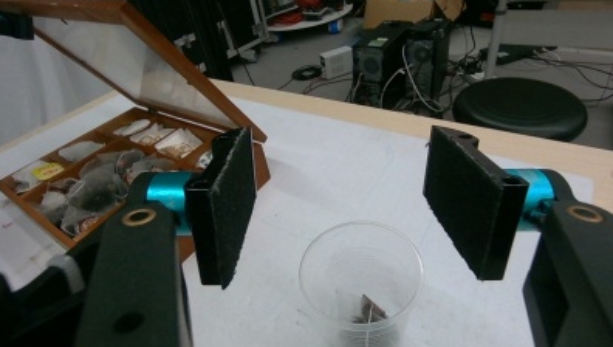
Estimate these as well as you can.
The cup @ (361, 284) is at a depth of 0.216 m.
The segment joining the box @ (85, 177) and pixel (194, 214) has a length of 0.374 m.
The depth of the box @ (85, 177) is 0.378 m.
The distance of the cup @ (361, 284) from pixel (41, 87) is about 1.971 m.
